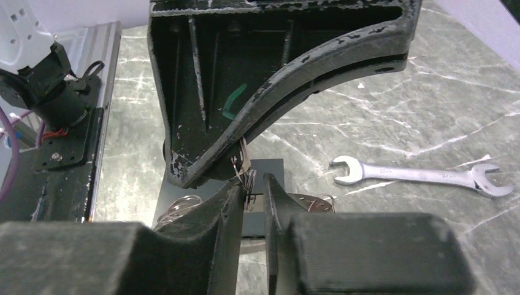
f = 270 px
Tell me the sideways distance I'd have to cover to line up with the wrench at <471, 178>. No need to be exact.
Right by 27 centimeters.

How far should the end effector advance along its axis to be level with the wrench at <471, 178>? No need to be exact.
11 centimeters.

